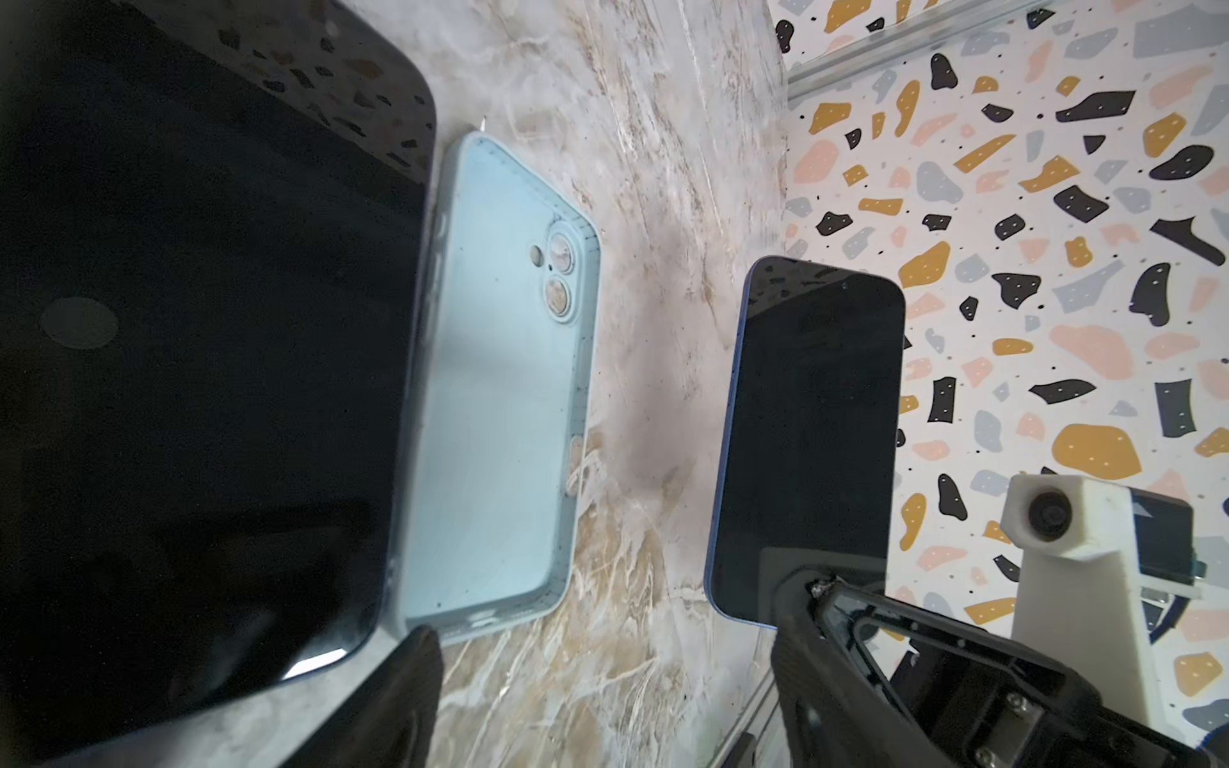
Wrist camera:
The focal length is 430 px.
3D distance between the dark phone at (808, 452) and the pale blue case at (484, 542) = 13.3cm
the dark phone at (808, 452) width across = 7.2cm
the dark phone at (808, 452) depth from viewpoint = 18.0cm
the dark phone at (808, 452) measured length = 13.0cm
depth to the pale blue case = 14.7cm
